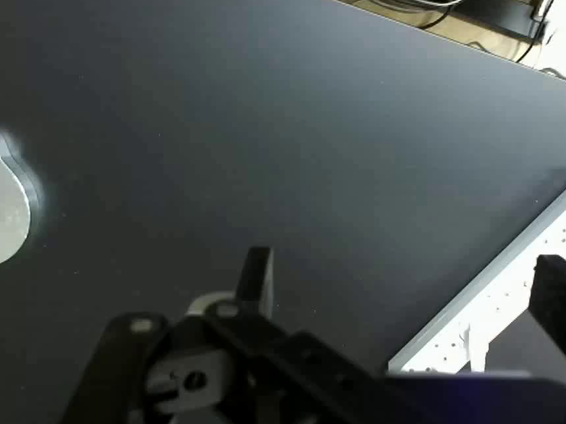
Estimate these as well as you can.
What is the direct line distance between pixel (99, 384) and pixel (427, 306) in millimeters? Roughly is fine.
Straight line: 528 mm.
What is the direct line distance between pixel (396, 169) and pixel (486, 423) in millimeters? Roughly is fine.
Straight line: 472 mm.
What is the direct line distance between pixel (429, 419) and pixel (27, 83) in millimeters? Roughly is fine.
Straight line: 614 mm.
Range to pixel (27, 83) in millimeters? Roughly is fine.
570 mm.
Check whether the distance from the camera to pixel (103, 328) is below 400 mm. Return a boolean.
false
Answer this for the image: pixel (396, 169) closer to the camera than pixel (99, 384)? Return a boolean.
false
